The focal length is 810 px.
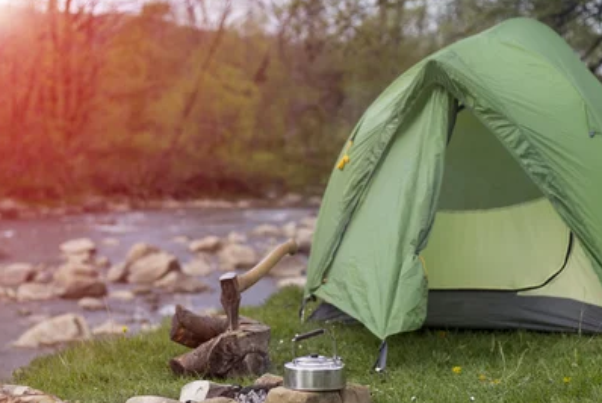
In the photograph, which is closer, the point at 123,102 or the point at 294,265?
the point at 294,265

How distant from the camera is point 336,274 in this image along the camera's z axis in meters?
5.86

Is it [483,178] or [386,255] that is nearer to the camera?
[386,255]

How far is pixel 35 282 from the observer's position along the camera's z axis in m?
11.7

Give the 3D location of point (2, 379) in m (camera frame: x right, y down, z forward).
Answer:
(-2.28, 1.36, 6.21)

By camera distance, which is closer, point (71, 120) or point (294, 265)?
point (294, 265)

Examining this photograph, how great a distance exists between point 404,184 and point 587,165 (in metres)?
1.36

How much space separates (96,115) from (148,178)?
8.57 feet

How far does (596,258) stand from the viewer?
5.57m

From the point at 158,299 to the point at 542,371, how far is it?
706 cm

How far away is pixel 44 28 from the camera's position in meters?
15.9

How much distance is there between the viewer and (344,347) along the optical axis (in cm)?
580

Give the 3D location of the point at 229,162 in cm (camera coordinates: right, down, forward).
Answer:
(-231, -123, 2623)

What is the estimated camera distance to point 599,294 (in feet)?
18.7

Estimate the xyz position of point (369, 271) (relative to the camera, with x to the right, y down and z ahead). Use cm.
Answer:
(47, 48, 553)

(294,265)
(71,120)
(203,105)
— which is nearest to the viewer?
(294,265)

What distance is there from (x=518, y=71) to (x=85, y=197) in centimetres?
1640

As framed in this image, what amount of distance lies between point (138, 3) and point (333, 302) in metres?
16.1

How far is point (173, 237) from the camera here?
1626 cm

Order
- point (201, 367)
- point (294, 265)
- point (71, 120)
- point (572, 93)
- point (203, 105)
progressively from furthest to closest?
point (203, 105) > point (71, 120) > point (294, 265) > point (572, 93) > point (201, 367)

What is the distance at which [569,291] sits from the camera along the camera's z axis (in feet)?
19.4

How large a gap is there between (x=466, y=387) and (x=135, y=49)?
62.9 feet

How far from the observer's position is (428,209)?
547 cm
